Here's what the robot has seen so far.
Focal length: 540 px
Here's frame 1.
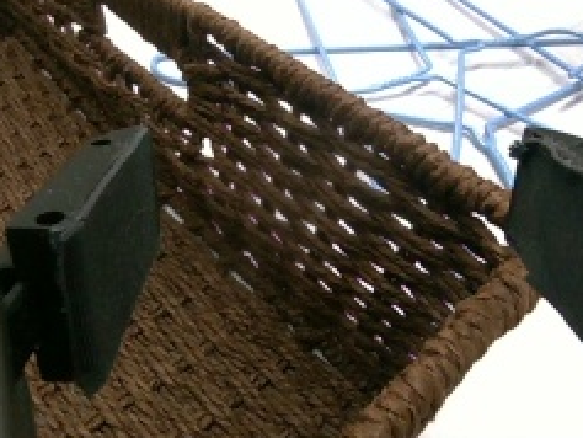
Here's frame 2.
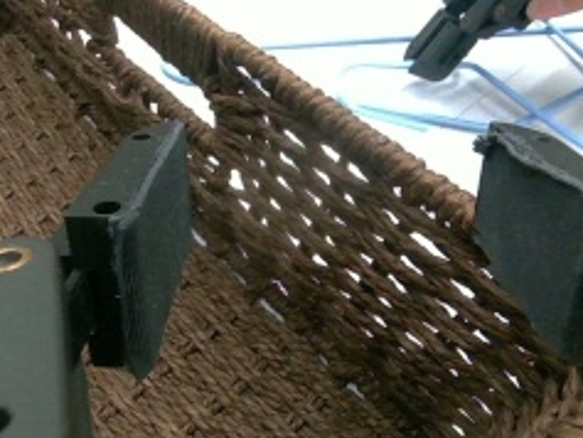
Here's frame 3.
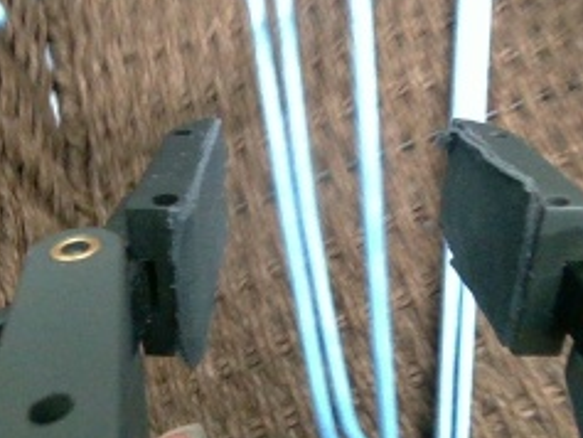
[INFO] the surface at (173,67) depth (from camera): 215mm
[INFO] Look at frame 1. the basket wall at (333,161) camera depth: 168mm
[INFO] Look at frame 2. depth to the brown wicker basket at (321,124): 158mm
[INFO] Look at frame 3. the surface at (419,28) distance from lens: 219mm
